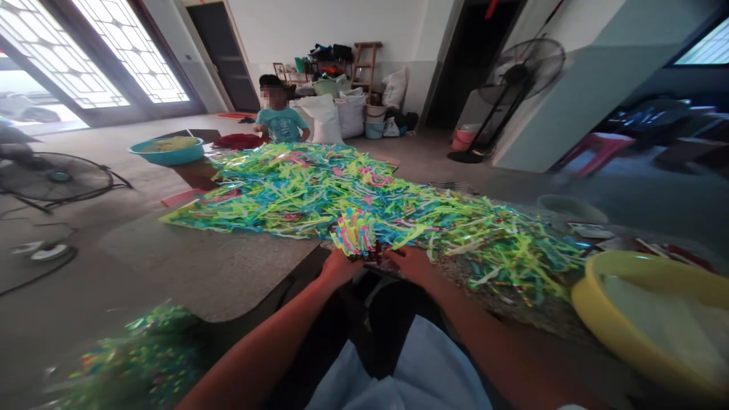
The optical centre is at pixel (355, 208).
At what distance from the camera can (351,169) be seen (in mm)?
816

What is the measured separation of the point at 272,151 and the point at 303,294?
2.843 ft

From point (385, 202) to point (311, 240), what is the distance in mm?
328

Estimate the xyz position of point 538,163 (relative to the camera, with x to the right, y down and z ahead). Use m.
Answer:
(1.906, -0.619, 1.888)

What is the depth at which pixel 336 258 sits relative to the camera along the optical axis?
455 mm

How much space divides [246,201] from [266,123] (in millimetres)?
1245

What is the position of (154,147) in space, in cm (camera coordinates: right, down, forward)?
(-109.0, -42.9, 97.2)

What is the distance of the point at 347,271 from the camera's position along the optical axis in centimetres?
43.1

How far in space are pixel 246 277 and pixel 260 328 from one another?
8.33 inches

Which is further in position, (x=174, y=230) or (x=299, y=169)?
(x=299, y=169)

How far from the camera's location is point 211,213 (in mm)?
631

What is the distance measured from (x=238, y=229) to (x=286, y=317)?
1.418ft

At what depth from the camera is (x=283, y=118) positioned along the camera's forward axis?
151.5 centimetres

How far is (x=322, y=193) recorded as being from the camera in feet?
2.333

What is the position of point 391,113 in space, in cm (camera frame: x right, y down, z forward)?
(58.1, -206.3, 299.0)

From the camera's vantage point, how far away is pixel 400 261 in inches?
16.55

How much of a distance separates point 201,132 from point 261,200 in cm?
144.0

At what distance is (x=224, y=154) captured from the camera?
43.44 inches

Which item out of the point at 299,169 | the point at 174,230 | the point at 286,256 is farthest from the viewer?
the point at 299,169

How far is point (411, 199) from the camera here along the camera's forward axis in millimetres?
736

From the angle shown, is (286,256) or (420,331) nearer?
(420,331)

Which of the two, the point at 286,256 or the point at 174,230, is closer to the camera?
the point at 286,256

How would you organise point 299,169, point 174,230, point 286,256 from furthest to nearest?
point 299,169 > point 174,230 > point 286,256
